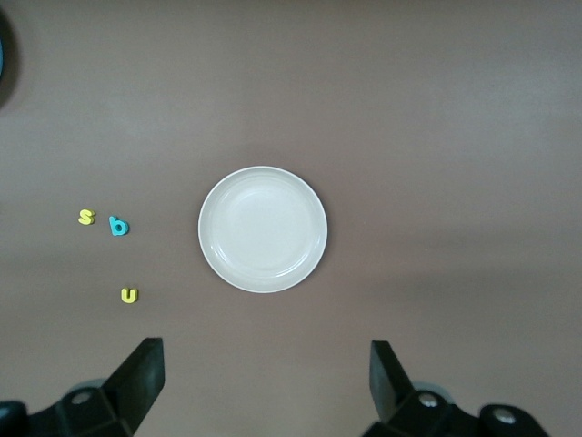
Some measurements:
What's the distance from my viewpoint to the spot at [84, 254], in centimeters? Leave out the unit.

58

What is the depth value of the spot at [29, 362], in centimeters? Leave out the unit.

62

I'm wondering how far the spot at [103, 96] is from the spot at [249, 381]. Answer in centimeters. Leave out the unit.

53

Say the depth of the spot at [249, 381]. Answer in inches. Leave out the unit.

24

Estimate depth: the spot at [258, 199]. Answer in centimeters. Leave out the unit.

55

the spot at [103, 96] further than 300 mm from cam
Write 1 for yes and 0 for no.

1

